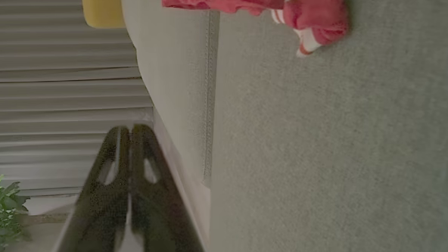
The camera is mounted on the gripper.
* **pixel (73, 53) vs pixel (225, 107) farther:** pixel (73, 53)
* **pixel (85, 141) → pixel (3, 191) length:** 1.0m
* **pixel (85, 141) depth value:** 3.9m
* **pixel (64, 97) behind pixel (124, 7) (depth):** 1.2m
* **pixel (3, 191) range from camera:** 3.2m
* **pixel (70, 1) observed depth:** 3.3m
